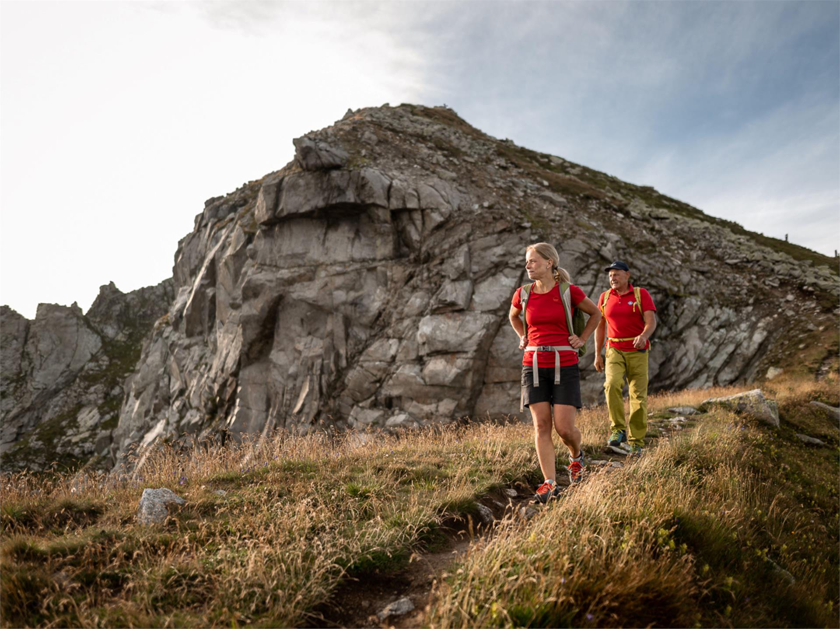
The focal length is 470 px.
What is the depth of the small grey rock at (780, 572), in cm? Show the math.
Edge pixels: (764, 558), (795, 582)
Real span ≈ 34.9 cm
Apparent span = √((795 - 764)² + (582 - 558)²) = 39 px
Depth = focal length × real span / apparent span = 470 × 34.9 / 39 = 420.6 cm
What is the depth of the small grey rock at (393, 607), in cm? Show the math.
Edge pixels: (377, 617), (412, 601)
Real span ≈ 27.0 cm
Apparent span = √((412 - 377)² + (617 - 601)²) = 38 px
Depth = focal length × real span / apparent span = 470 × 27.0 / 38 = 333.9 cm
